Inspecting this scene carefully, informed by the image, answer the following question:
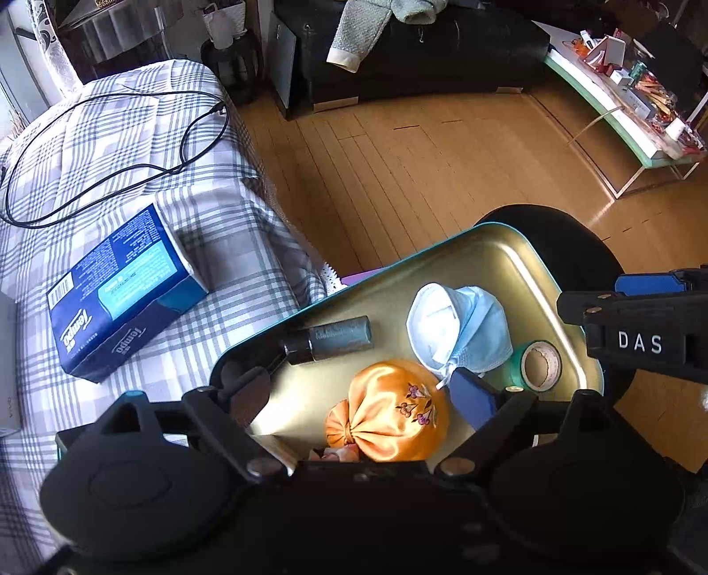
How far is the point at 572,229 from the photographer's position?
48.9 centimetres

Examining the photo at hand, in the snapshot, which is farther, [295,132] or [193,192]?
[295,132]

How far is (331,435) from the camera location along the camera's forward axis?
8.90 inches

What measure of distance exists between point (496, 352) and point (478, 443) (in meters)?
0.20

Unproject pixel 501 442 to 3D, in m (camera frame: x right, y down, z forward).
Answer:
(0.031, 0.034, 0.065)

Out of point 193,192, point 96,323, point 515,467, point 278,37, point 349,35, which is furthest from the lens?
point 278,37

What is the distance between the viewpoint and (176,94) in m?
0.42

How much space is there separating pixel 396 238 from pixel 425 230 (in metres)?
0.08

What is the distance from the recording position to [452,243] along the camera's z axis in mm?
281

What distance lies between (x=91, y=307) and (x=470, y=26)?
1183 millimetres

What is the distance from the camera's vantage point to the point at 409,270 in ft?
0.94

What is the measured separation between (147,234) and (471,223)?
77.0 cm

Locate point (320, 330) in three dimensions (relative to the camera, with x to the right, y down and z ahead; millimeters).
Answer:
(-33, 30, 253)

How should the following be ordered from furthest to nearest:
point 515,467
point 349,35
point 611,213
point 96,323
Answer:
point 611,213 > point 349,35 > point 96,323 > point 515,467

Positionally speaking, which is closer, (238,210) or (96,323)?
(96,323)

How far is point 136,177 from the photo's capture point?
1.111 feet

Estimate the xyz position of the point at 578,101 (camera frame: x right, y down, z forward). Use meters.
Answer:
(1.075, -0.945, 1.183)

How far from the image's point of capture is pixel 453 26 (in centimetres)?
75.5

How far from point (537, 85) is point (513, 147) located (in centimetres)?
60.4

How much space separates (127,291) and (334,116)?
94.6 cm

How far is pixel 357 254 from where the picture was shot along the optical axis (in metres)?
0.77

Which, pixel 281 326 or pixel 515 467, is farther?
pixel 281 326

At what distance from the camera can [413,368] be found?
23.4 centimetres
